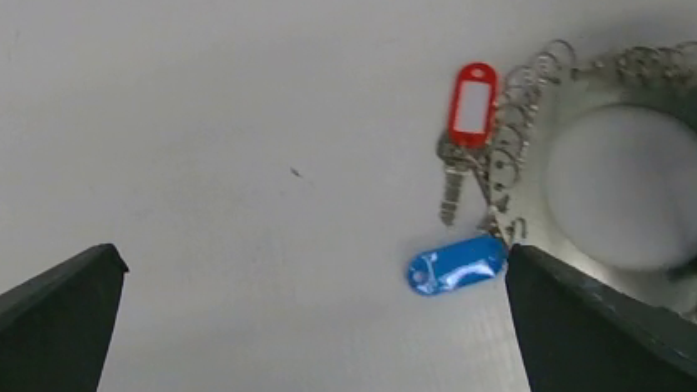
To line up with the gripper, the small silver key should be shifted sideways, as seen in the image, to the left.
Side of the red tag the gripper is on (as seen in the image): left
